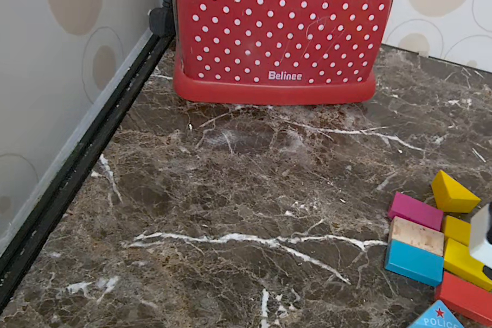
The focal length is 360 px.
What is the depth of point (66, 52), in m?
0.44
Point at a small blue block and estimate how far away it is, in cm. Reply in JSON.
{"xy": [408, 260], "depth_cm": 39.5}
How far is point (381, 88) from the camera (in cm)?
56.6
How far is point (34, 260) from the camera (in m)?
0.37
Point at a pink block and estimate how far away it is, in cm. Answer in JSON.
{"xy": [408, 208], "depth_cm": 43.1}
